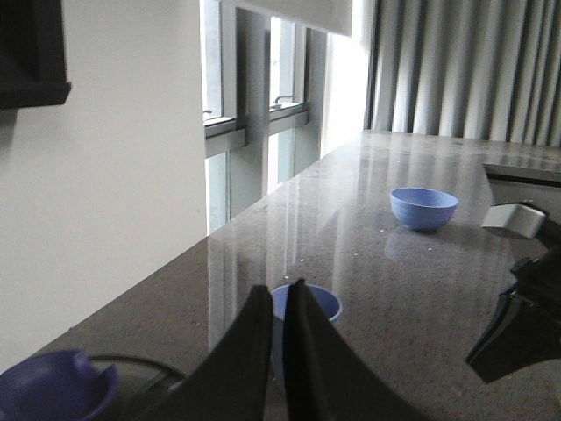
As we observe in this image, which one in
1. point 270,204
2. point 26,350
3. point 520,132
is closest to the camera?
point 26,350

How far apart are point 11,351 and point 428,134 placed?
2394mm

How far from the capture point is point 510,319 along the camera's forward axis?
14.50 inches

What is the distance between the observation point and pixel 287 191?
1.238 meters

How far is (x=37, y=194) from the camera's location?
1.649 feet

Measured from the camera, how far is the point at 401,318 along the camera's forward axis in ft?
2.094

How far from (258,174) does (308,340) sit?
1.761 metres

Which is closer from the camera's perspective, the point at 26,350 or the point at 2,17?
the point at 2,17

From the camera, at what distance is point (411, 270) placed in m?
0.789

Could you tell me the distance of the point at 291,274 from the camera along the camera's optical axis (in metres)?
0.755

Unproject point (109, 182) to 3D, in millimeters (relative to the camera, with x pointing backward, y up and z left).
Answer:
(-607, 14, 240)

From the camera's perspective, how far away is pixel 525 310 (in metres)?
0.367

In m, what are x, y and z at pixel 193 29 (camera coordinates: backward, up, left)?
(-0.737, 0.277, 0.149)

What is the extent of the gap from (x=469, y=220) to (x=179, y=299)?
0.741 m

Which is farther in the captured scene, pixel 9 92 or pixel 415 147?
pixel 415 147

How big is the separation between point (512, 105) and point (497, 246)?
1.752m

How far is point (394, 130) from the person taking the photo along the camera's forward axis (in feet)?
8.514

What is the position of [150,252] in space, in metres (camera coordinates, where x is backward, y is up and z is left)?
(-0.726, -0.099, 0.219)

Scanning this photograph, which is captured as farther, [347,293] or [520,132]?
[520,132]

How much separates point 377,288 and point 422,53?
2066mm

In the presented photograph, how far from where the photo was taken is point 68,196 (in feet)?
1.788

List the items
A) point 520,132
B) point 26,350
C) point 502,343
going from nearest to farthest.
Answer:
point 502,343
point 26,350
point 520,132

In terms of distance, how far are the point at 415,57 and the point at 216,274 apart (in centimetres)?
213.6
